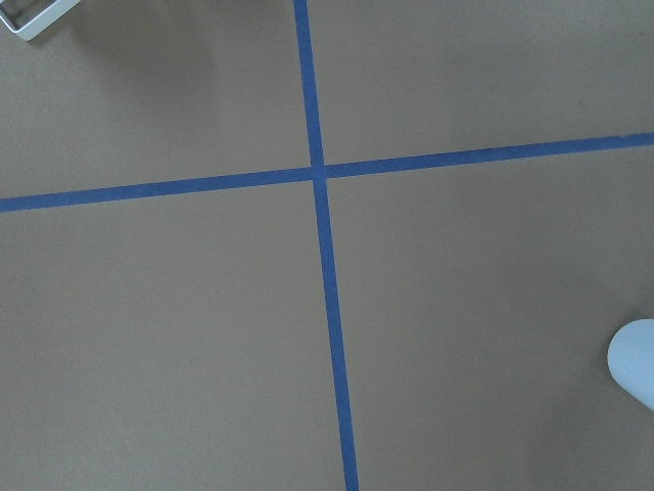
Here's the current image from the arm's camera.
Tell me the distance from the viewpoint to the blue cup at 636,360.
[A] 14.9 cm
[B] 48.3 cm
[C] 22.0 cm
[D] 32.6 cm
D
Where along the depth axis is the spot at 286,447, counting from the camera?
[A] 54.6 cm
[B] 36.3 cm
B
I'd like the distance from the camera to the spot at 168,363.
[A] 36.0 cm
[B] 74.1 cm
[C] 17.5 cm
A
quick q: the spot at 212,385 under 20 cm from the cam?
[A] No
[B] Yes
A
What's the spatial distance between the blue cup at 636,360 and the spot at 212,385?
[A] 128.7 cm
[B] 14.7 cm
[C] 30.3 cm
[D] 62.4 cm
C
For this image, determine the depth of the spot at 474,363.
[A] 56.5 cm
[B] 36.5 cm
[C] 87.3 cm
B
